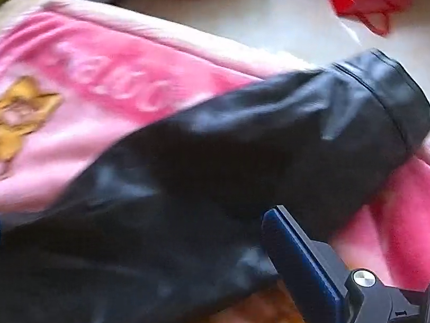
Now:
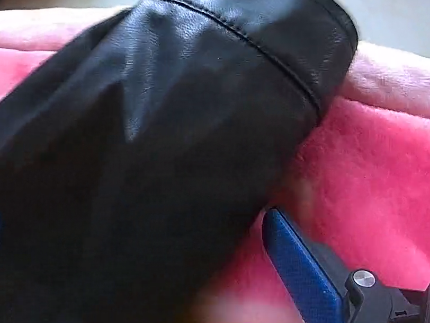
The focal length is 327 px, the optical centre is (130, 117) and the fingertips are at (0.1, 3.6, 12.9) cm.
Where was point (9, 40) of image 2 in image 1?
[200, 51]
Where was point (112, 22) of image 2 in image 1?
[312, 74]
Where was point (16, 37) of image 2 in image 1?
[207, 52]
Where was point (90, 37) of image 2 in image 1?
[296, 78]
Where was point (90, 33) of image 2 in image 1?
[296, 75]
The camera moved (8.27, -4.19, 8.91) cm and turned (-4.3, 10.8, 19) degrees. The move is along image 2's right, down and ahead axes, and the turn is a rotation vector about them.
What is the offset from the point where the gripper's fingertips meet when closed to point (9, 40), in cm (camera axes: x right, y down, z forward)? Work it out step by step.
In image 1: (200, 51)
Lens distortion: too large to triangulate
Depth by eye ≈ 24.8 cm
Right of the camera ≈ -9.8 cm
Down from the camera ≈ -6.3 cm
From the fingertips = (right, down, depth) - fingertips = (-9.8, -6.3, 24.8) - (0.1, 3.6, 12.9) = (-9.9, -9.9, 11.9) cm
If I closed now, would that point be between the fingertips? no
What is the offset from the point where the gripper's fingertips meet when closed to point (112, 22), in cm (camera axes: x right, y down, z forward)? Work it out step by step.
In image 1: (312, 74)
Lens distortion: too large to triangulate
Depth by eye ≈ 13.9 cm
Right of the camera ≈ -0.8 cm
Down from the camera ≈ -4.2 cm
From the fingertips = (right, down, depth) - fingertips = (-0.8, -4.2, 13.9) - (0.1, 3.6, 12.9) = (-0.9, -7.8, 1.0) cm
If I closed now, would that point be between the fingertips? no
